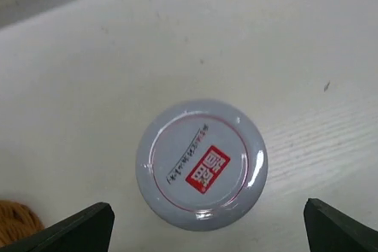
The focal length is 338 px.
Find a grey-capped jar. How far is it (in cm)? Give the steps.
Location: (201, 165)
Endpoints: (136, 165), (267, 165)
Size in the image = 267 - 136 = 131 px
True size ~ 6.0 cm
Depth = focal length * true size / size in the image = 338 * 6.0 / 131 = 15.5 cm
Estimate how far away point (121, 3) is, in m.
0.267
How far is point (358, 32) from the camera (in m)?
0.255
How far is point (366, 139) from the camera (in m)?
0.245
